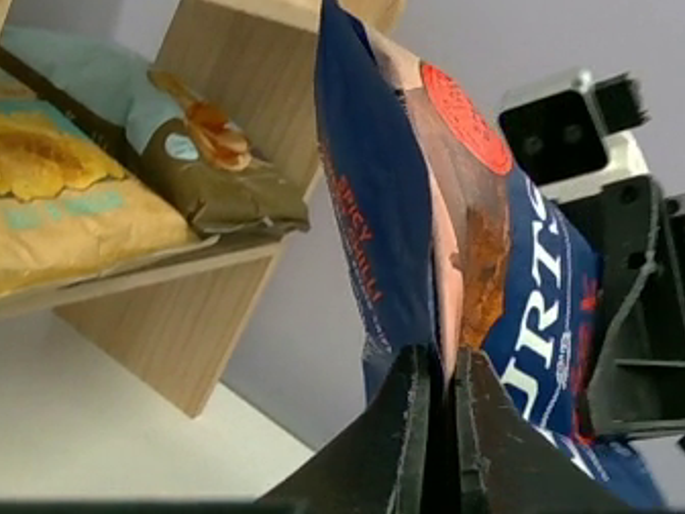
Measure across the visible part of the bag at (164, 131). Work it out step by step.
Real size ≈ 24.7 cm
Endpoints: (46, 31), (282, 232)
Apparent size = √((282 - 46)² + (232 - 31)²) = 310 px
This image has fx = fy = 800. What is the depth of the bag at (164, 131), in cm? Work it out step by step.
Depth = focal length · real size / apparent size = 800 · 24.7 / 310 = 63.7 cm
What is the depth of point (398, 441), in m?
0.10
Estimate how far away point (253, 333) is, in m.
0.95
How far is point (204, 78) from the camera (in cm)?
74.7
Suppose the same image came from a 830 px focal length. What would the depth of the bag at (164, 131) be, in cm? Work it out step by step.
Depth = focal length · real size / apparent size = 830 · 24.7 / 310 = 66.1 cm
